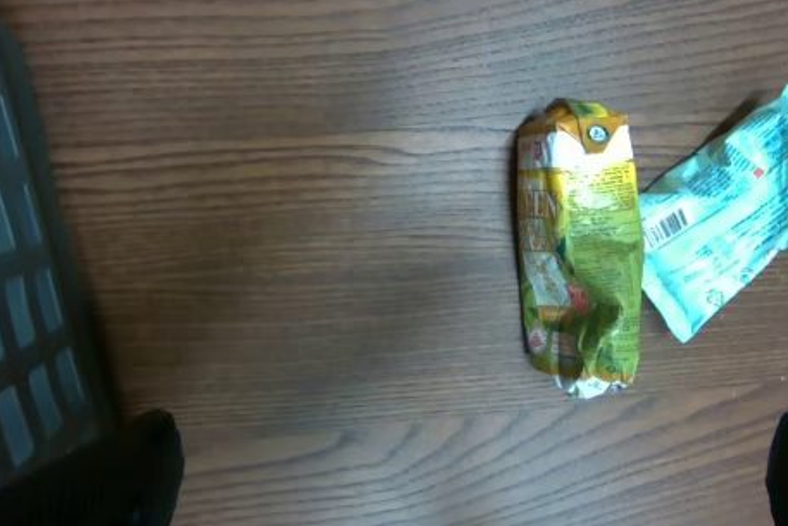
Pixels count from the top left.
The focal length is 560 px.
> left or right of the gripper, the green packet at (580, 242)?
right
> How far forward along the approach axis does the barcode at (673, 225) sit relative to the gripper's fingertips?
19.8 centimetres
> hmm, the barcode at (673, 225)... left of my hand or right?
right
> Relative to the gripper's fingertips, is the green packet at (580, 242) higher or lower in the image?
higher
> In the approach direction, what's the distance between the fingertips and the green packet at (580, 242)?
16.3 centimetres
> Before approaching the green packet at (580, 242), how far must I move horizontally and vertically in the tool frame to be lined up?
right by 5.3 centimetres and down by 4.1 centimetres
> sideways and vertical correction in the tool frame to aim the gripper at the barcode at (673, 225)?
right by 10.9 centimetres and down by 4.8 centimetres
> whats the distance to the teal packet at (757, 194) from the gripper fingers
26.0 centimetres
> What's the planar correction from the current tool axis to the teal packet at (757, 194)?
right by 15.4 centimetres and down by 3.3 centimetres
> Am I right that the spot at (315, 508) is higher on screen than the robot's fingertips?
no
